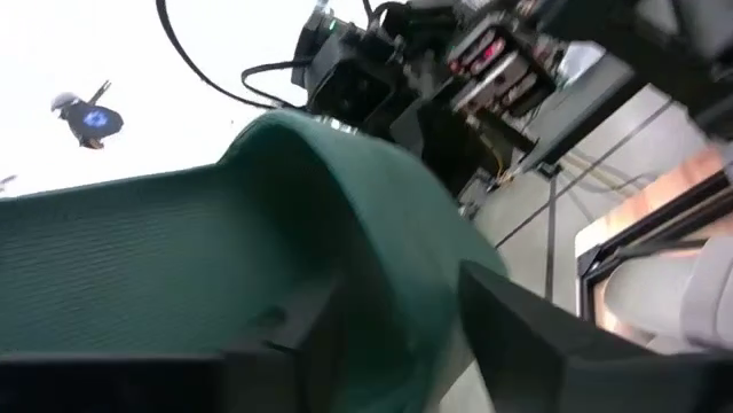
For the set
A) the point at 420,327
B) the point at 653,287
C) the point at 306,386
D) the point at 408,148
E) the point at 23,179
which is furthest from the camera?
the point at 23,179

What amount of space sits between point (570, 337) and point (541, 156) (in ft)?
3.46

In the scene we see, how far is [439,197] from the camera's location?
0.13 metres

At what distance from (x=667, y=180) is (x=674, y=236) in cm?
15.4

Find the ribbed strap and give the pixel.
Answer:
(378, 264)

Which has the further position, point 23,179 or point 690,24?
point 23,179

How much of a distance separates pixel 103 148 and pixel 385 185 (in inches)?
129.60

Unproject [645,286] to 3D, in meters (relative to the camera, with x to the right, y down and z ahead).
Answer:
(0.285, 0.079, 0.380)

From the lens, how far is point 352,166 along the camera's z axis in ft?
0.33

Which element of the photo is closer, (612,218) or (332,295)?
(332,295)

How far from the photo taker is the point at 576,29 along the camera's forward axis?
474 millimetres

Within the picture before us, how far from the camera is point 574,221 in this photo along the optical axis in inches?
103.03

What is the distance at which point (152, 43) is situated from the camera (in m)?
2.71

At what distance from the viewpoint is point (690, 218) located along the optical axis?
59.8cm

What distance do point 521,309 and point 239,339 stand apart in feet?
0.17

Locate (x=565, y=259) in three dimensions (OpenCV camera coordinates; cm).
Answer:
(130.5, 33.2, 246.5)

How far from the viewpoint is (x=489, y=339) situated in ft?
0.27

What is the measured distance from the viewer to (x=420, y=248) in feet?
0.35
